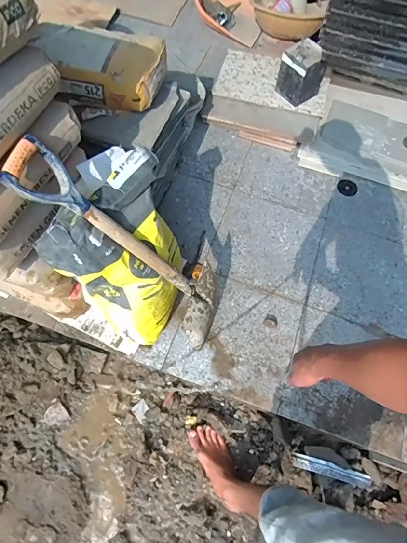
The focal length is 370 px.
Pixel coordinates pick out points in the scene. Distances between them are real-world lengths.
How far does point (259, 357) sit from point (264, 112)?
1.01m

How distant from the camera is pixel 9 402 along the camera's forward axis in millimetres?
1126

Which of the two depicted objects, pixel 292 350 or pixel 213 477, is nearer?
pixel 213 477

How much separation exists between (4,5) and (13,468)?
1143 millimetres

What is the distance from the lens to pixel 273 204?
4.871 ft

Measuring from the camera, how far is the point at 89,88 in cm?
107.1

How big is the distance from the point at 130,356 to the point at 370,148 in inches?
51.15

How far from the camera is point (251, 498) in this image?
97.6 centimetres

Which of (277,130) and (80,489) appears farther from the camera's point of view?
(277,130)

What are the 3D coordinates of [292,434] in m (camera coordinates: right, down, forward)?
(0.294, 0.536, 1.212)

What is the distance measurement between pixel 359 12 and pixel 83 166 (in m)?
1.24

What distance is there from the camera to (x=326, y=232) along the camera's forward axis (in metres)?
1.45

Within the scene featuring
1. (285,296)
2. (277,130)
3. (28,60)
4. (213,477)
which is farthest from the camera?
(277,130)

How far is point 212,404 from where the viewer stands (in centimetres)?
120.3

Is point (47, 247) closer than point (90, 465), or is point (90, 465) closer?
point (47, 247)

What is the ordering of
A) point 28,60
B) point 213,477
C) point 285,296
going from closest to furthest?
point 28,60 < point 213,477 < point 285,296

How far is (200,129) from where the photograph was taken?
1594 mm

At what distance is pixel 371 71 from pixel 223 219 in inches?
32.88

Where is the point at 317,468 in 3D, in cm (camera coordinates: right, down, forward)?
(34.8, 60.6, 113.0)

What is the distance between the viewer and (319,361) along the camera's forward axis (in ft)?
1.97

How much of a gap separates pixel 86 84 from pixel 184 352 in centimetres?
87.3

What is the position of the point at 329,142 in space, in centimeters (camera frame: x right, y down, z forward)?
(54.8, -56.3, 160.0)

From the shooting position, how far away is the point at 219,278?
1337mm
